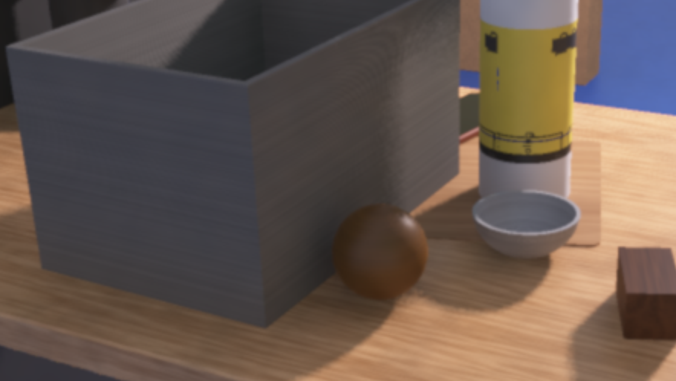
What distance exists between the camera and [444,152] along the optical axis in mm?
983

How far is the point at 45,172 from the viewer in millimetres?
841

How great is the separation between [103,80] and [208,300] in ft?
0.534

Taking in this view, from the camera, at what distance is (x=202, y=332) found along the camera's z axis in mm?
787

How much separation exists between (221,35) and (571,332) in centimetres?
42.1

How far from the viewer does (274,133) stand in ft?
2.470

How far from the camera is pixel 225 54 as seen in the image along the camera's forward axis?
1.023 meters

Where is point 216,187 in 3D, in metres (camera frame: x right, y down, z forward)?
(-0.078, -0.002, 0.761)

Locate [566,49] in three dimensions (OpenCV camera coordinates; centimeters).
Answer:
(17.7, -10.9, 90.1)

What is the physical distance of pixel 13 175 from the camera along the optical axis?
106.0cm

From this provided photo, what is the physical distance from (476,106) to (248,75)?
9.36 inches

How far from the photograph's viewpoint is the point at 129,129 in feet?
2.568

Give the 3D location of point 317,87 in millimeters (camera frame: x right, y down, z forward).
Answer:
(-14, -69, 788)

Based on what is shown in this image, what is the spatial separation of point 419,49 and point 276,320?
9.93 inches

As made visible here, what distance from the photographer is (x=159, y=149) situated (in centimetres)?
77.5

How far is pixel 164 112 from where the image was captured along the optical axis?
2.497ft
